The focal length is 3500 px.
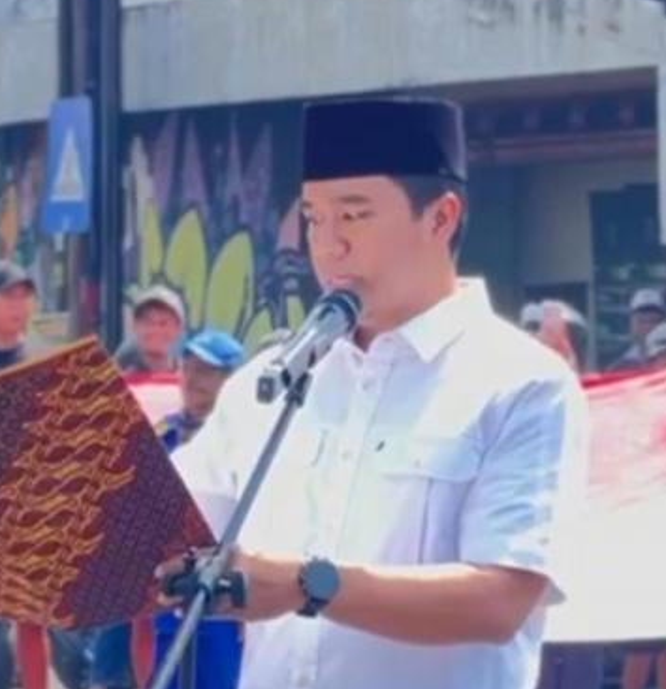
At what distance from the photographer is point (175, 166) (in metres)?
26.1

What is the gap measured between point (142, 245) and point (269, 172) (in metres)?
2.01

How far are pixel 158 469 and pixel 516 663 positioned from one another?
1.92ft

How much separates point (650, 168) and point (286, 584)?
1954cm

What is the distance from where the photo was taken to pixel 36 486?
187 inches

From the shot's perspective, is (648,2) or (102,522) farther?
(648,2)

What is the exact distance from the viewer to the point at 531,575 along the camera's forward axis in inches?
185

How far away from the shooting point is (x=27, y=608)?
4826 millimetres

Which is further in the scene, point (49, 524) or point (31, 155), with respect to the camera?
point (31, 155)

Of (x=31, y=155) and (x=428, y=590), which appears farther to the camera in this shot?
(x=31, y=155)

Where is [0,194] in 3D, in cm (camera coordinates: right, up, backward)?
(-269, 121, -2839)

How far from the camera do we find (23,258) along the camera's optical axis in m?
28.2

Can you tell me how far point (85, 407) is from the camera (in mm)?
4727

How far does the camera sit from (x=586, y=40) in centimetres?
2170

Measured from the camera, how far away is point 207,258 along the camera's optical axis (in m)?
26.0

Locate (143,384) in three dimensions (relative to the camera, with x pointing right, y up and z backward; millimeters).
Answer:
(-778, -166, -14399)

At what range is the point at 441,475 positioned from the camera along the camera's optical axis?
15.6 feet

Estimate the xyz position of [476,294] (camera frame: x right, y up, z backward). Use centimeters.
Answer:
(20, 7, -499)

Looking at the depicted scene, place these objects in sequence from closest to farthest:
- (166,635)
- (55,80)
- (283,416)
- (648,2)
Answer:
1. (283,416)
2. (166,635)
3. (648,2)
4. (55,80)

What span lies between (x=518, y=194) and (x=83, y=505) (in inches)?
797

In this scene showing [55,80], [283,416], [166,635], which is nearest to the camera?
[283,416]

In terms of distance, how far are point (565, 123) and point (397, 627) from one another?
19.3 metres

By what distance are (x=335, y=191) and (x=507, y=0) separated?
57.1ft
